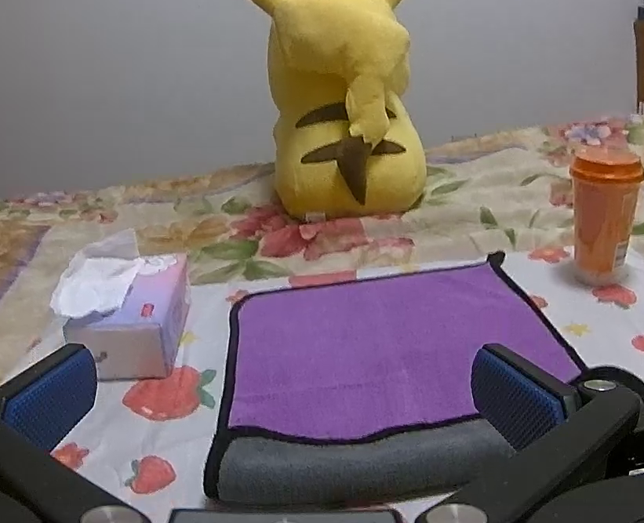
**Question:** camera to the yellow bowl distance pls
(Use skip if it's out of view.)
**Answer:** skip

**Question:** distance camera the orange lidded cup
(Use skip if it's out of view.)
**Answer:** Looking through the camera, the orange lidded cup is about 21.2 in away.

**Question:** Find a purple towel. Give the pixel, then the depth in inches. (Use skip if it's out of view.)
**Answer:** (385, 354), 19.5 in

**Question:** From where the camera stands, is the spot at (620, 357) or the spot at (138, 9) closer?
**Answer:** Between the spot at (620, 357) and the spot at (138, 9), the one that comes first in depth is the spot at (620, 357).

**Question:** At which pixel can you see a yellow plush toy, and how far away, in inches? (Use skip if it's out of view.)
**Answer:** (342, 96), 32.2 in

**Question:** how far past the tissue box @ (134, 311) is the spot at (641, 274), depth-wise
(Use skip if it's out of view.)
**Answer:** The depth gap between the tissue box @ (134, 311) and the farther spot at (641, 274) is 4.1 in.

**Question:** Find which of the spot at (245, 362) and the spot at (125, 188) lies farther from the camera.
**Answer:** Of the two, the spot at (245, 362) and the spot at (125, 188), the farther is the spot at (125, 188).

